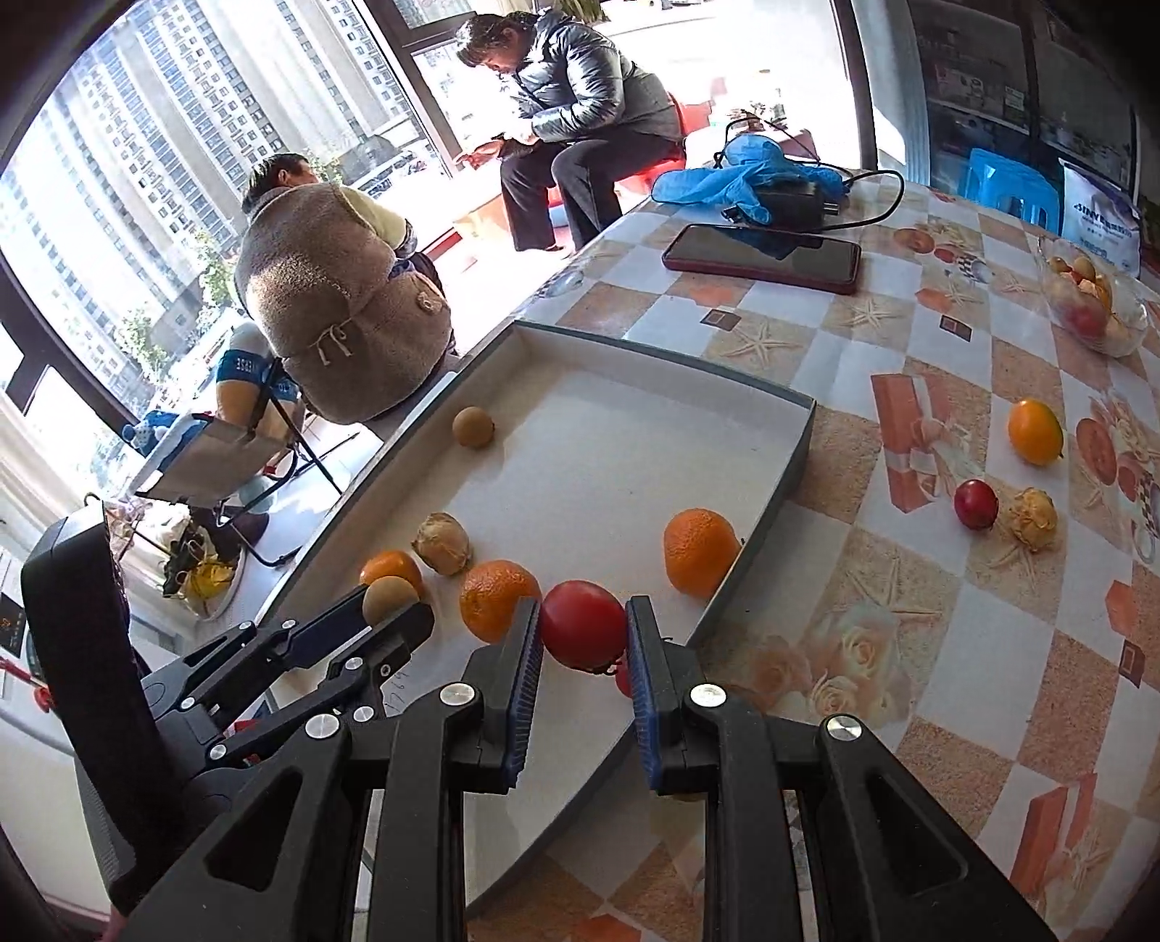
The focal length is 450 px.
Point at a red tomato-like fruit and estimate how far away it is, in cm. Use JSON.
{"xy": [584, 625], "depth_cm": 10.7}
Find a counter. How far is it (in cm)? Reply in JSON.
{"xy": [856, 479], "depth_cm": 19.1}
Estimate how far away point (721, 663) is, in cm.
17.1
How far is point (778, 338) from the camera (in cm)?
25.6
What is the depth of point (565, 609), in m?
0.110
